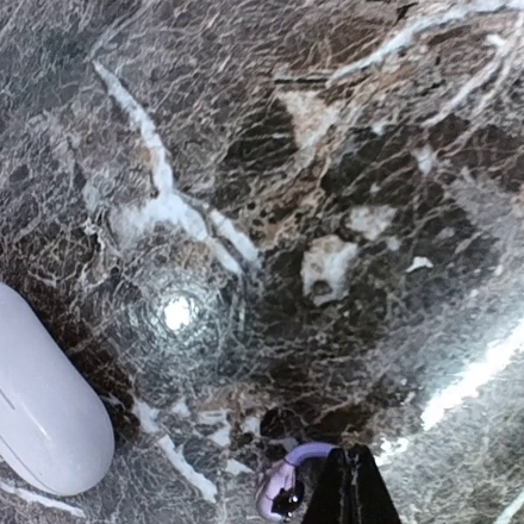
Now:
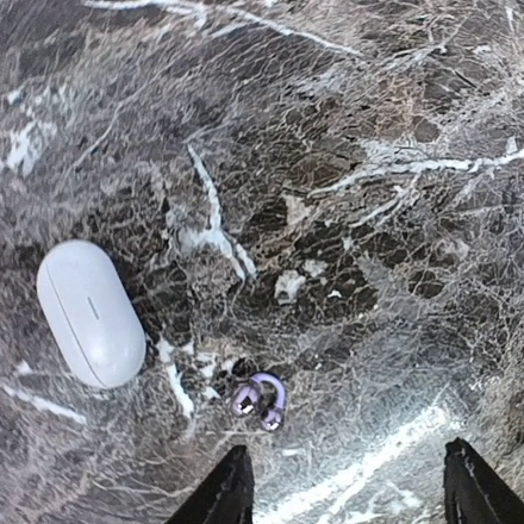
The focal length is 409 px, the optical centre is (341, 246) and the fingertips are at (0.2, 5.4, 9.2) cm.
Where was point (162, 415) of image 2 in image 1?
[175, 503]
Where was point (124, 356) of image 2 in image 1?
[77, 451]
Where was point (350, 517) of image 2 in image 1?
out of view
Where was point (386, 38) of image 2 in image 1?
out of view
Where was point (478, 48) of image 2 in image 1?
out of view
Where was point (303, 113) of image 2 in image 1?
out of view
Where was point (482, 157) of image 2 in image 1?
out of view
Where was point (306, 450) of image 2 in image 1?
[407, 516]
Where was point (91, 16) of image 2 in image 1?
out of view
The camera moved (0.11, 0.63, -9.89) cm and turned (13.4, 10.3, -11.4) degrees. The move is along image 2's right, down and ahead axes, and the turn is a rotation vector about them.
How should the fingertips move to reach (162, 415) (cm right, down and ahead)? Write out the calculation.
Same point in image 1: (175, 503)
Lens distortion: too large to triangulate
Depth ≈ 16.9 cm
Right of the camera ≈ -8.4 cm
Down from the camera ≈ 8.0 cm
Offset = (right, down, depth) − fingertips = (-8.4, 8.0, 16.9) − (0.2, 5.4, 9.2) = (-8.6, 2.6, 7.7) cm
Between the fingers? no
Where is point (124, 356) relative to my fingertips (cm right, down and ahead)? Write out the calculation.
Same point in image 1: (77, 451)
Lens distortion: too large to triangulate
Depth ≈ 15.1 cm
Right of the camera ≈ -9.1 cm
Down from the camera ≈ 4.6 cm
Offset = (right, down, depth) − fingertips = (-9.1, 4.6, 15.1) − (0.2, 5.4, 9.2) = (-9.3, -0.8, 5.9) cm
Between the fingers? no
